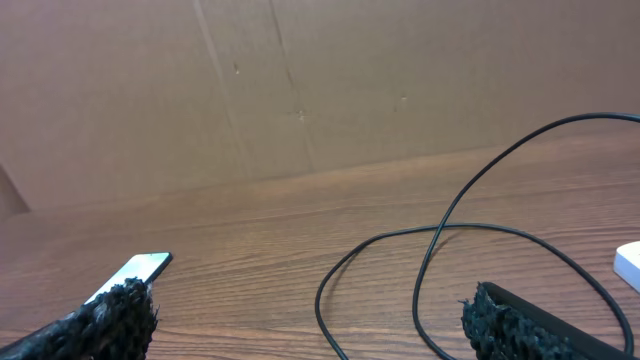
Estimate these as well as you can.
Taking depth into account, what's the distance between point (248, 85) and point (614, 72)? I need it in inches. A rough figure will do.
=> Approx. 24 inches
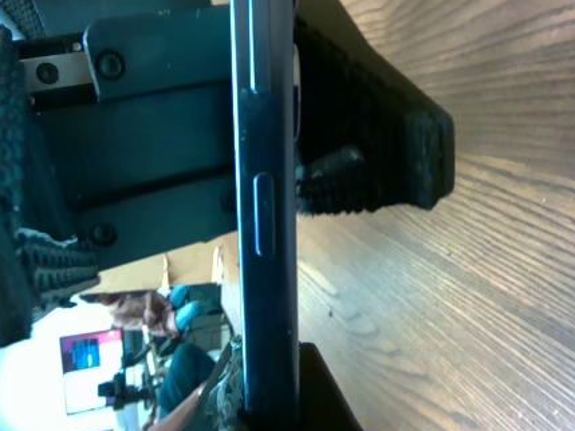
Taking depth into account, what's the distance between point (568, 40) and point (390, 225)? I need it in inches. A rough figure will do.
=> Approx. 7 inches
